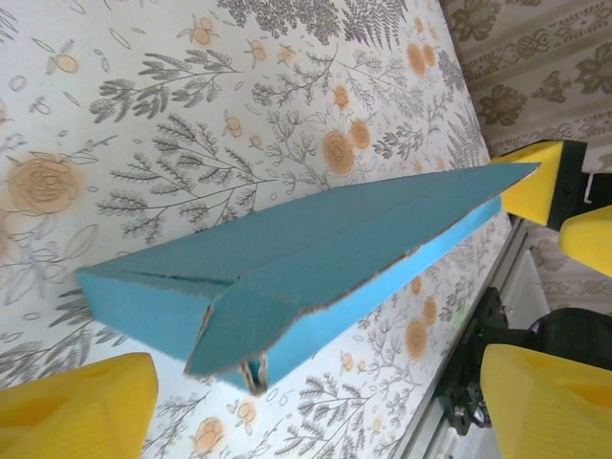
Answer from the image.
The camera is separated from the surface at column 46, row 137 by 17.9 cm.
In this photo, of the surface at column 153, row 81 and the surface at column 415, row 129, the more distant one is the surface at column 415, row 129.
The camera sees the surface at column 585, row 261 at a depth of 15.4 cm.
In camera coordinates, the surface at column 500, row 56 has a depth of 56.6 cm.
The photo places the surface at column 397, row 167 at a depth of 39.3 cm.
